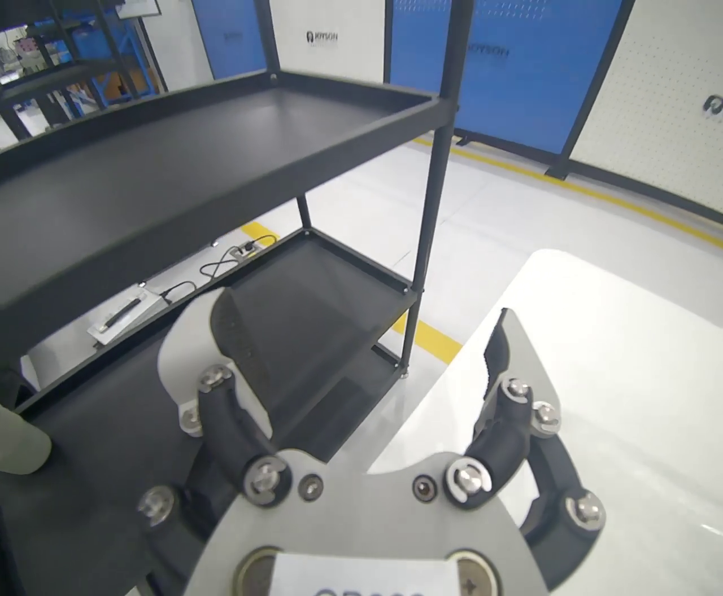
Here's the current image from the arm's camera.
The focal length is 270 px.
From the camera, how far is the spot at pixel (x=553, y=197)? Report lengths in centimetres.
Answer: 161.2
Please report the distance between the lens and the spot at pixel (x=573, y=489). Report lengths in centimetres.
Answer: 6.6
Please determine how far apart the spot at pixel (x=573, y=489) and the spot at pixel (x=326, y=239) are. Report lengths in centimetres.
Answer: 66.7
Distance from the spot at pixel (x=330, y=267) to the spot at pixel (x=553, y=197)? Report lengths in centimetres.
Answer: 165.2
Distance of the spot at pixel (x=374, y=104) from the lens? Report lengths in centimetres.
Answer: 36.5
